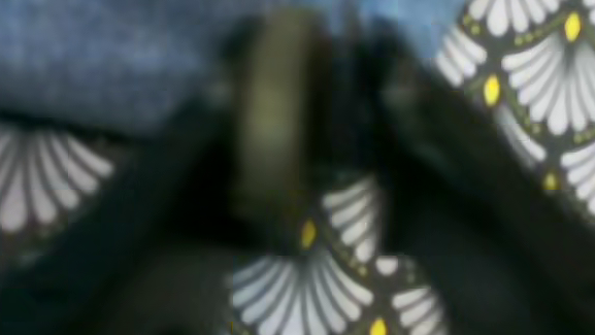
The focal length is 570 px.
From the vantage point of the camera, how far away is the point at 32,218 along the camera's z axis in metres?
0.113

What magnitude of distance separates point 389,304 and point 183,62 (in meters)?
0.070

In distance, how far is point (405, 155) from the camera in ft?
0.270

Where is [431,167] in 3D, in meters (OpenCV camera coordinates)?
(0.018, 0.000, 0.076)

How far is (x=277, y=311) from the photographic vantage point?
0.126 meters

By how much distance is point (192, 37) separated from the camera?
0.113 meters

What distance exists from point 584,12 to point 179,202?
108 mm

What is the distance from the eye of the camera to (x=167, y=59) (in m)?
0.113

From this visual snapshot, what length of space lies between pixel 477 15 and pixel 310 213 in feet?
0.192

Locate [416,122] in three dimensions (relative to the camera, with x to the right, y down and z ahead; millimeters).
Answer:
(18, -7, 83)

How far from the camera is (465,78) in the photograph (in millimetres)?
125

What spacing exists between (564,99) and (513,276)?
0.276 feet

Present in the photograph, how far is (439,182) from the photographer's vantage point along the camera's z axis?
75 millimetres

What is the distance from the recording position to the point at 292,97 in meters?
0.087

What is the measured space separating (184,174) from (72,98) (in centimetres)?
4.7

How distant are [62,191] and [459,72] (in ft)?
0.284

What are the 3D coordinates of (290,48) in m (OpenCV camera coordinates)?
(-0.001, -0.020, 0.092)

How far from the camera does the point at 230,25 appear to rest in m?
0.114
